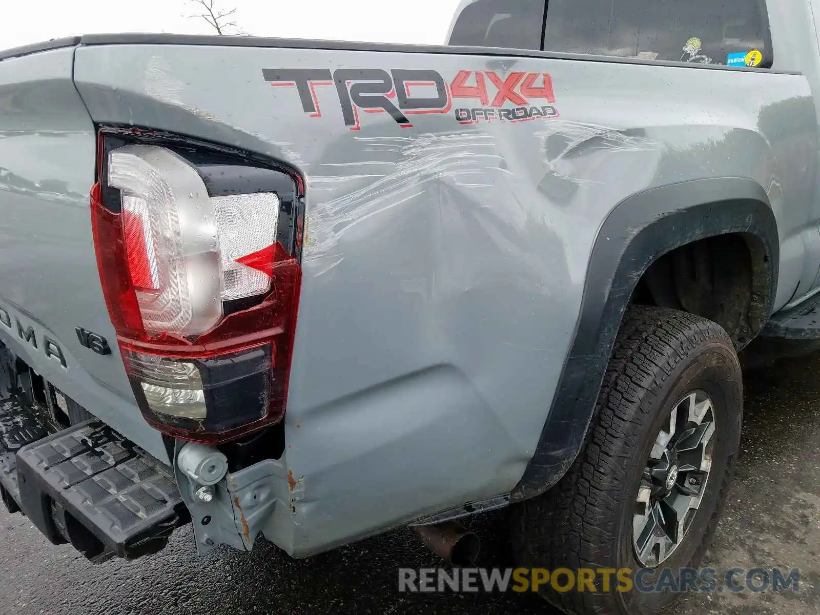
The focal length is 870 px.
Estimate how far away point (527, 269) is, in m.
1.537
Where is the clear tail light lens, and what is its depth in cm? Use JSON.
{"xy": [199, 281], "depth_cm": 132.3}
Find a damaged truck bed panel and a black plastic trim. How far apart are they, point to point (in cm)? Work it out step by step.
Damaged truck bed panel: at (443, 233), depth ≈ 145.6 cm
Black plastic trim: at (380, 48), depth ≈ 143.5 cm
Difference across the image ≈ 32.0 cm
Depth difference = 145.6 - 143.5 = 2.1 cm
Straight-line distance = sqrt(difference across the image^2 + depth difference^2) = sqrt(32.0^2 + 2.1^2) = 32.1 cm
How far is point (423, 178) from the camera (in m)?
1.435
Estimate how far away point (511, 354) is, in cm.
155.3
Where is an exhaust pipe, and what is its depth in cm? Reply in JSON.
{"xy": [450, 542], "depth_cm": 171.7}
